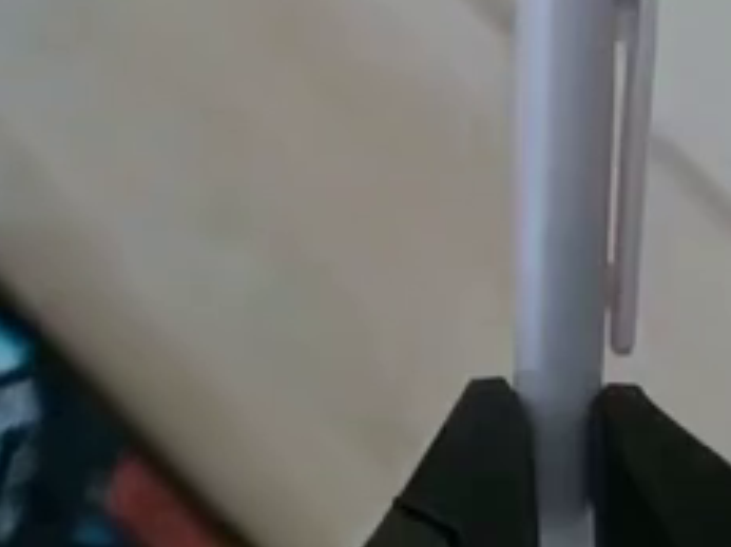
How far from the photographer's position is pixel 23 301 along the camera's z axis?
36.1cm

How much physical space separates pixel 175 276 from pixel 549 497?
0.809 feet

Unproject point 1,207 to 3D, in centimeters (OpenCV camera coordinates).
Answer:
(-12.3, -2.3, 36.4)

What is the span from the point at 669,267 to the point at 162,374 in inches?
6.58

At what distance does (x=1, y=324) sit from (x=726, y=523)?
1.045 ft

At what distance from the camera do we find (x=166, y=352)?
1.047 ft

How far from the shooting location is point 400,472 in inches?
10.55

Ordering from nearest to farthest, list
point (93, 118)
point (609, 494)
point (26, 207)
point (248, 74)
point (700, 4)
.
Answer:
point (609, 494) < point (700, 4) < point (248, 74) < point (93, 118) < point (26, 207)

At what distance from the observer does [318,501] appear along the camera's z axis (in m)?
0.287

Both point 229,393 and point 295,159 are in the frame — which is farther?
point 229,393

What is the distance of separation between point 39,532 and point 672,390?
21.5cm

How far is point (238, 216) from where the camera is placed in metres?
0.295

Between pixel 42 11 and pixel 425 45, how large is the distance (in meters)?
0.152

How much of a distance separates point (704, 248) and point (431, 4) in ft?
0.295

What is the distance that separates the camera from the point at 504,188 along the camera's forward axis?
0.240 meters

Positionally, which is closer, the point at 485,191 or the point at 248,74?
the point at 485,191

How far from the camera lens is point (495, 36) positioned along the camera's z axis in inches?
9.37

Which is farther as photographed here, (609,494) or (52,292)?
(52,292)

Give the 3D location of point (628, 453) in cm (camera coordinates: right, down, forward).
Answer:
(2.2, 1.5, 8.5)

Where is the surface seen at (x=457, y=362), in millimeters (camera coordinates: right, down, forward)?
(23, 22, 254)

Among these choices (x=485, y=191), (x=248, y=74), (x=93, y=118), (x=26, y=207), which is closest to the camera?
(x=485, y=191)

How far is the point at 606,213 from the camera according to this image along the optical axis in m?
0.097

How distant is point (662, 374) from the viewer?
0.722ft
